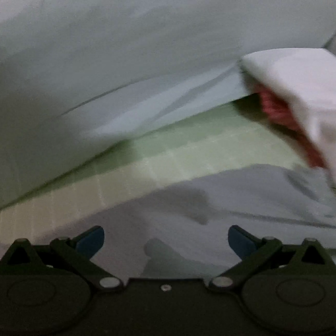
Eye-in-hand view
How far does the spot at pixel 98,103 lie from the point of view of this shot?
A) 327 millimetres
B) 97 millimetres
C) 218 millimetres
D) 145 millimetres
C
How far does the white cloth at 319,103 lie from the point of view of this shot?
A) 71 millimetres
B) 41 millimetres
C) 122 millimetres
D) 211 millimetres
D
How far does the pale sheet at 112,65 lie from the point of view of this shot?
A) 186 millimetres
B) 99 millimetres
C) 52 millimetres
A
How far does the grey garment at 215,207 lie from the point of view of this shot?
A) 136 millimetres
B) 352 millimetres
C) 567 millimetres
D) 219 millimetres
D
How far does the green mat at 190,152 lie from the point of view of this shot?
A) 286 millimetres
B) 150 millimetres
A
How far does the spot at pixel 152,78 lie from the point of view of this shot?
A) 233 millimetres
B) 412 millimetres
A
